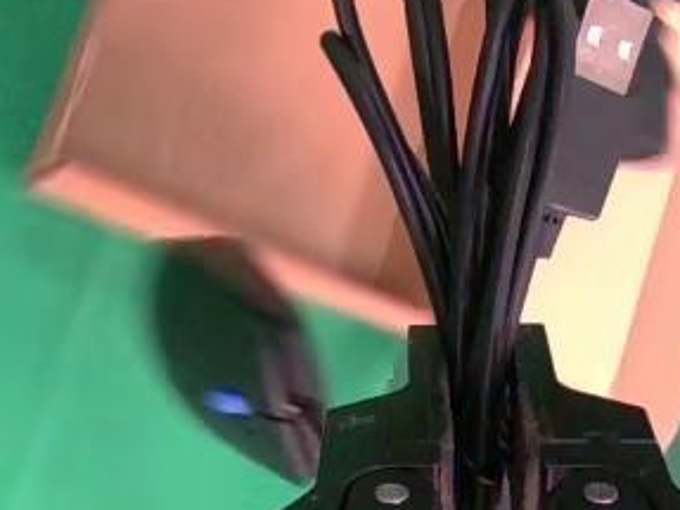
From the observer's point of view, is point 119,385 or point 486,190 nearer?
point 486,190

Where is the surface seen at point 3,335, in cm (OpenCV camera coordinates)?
(-12.9, 3.2, 40.9)

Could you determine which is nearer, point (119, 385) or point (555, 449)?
point (555, 449)

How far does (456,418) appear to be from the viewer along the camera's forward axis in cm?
14.2

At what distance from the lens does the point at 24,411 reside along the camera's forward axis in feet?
1.351

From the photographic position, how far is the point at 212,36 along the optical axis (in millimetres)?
449

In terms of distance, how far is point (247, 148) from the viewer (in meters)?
0.455

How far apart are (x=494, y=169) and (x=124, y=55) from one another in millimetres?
315

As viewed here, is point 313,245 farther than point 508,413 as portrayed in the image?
Yes

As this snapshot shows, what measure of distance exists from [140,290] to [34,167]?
0.209 feet

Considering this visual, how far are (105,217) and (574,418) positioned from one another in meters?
0.326

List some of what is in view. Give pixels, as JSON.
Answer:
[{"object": "mouse", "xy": [238, 359]}]

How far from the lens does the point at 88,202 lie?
0.416 metres

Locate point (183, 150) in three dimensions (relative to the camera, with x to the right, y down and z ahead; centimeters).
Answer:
(-6.4, -4.2, 44.2)

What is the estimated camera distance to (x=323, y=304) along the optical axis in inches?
18.33

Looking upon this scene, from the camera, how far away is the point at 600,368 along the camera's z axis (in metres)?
0.552

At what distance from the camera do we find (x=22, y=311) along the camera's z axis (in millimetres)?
412

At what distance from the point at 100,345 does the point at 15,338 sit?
3.3 centimetres
